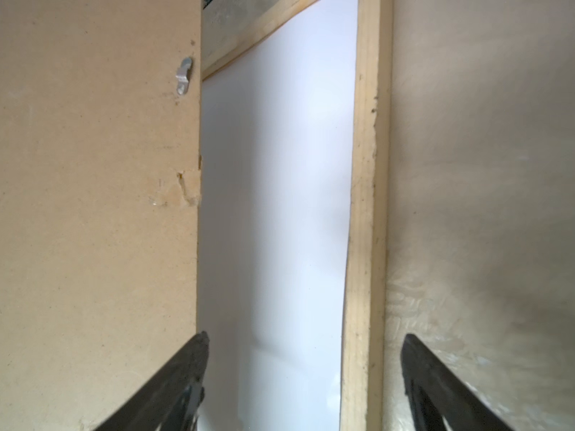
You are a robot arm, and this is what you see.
From the viewpoint of this photo, the plain white sheet at column 276, row 187 is twenty centimetres away.
From where the picture was taken, the point at column 533, row 235 is about ten centimetres away.
The distance of the point at column 286, row 223 from the plain white sheet at column 276, row 187 is about three centimetres.
The image puts the point at column 150, row 181 at a depth of fifteen centimetres.
The estimated depth of the point at column 339, row 385 from the camera is fifteen centimetres.
Between the point at column 432, row 39 and the point at column 532, row 324, the more distant from the lens is the point at column 432, row 39.
